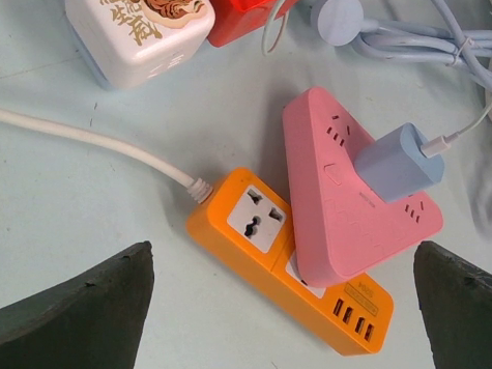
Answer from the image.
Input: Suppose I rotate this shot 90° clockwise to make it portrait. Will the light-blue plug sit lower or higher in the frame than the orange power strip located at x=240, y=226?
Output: lower
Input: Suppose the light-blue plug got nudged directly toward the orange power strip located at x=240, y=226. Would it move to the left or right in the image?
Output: left
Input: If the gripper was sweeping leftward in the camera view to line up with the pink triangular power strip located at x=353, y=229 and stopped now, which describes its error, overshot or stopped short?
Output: overshot
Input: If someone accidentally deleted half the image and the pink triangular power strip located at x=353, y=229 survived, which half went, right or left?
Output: left
